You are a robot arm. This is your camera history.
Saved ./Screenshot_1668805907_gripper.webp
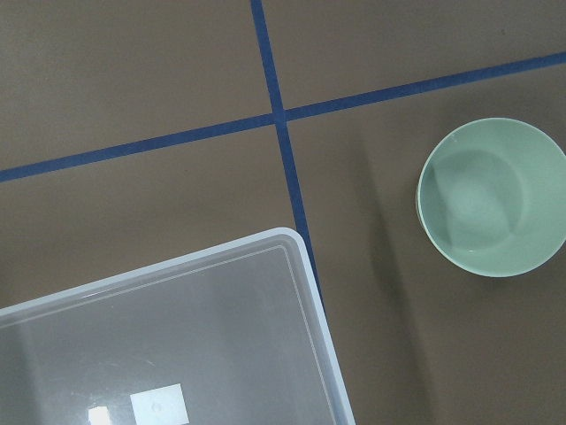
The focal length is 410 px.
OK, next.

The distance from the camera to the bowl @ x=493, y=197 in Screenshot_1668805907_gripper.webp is 13.8 inches.
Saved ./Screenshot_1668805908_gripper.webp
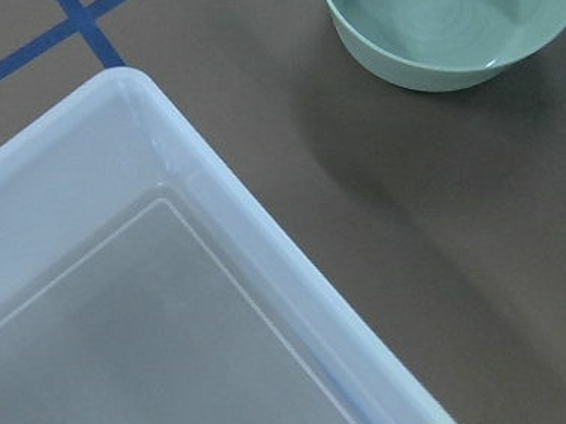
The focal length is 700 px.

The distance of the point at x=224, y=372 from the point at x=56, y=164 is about 4.7 inches.
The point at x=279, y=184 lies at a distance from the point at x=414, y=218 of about 2.6 inches.
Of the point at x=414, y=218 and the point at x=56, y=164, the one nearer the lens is the point at x=56, y=164.
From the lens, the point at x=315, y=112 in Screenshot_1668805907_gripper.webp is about 14.0 inches away.
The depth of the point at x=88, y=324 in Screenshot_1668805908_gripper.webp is 12.4 inches.
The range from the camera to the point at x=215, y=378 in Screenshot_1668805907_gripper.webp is 13.8 inches.
